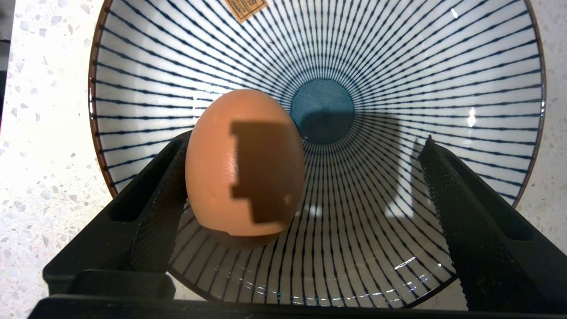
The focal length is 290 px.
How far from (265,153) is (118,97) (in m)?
0.062

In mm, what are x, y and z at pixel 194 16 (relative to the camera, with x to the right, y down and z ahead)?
(-37, -59, 116)

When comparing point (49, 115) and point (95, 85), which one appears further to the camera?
point (49, 115)

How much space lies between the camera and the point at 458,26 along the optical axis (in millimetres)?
125

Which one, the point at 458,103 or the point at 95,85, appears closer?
the point at 95,85

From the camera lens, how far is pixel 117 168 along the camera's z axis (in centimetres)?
10.6

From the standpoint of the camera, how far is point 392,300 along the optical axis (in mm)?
122

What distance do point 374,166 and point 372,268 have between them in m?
0.048

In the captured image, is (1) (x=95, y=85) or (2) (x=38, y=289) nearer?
(1) (x=95, y=85)

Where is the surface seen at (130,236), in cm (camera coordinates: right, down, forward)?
(-4.0, 2.0, 7.3)

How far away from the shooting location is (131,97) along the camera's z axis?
10.9 centimetres

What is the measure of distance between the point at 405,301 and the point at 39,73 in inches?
7.41

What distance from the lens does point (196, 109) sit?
122 mm

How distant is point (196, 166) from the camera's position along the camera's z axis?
90mm

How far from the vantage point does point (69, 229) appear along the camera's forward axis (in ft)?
0.433

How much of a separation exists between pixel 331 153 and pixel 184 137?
66mm

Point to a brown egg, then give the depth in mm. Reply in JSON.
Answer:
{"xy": [244, 164], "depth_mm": 86}

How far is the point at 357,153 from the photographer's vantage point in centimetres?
13.7
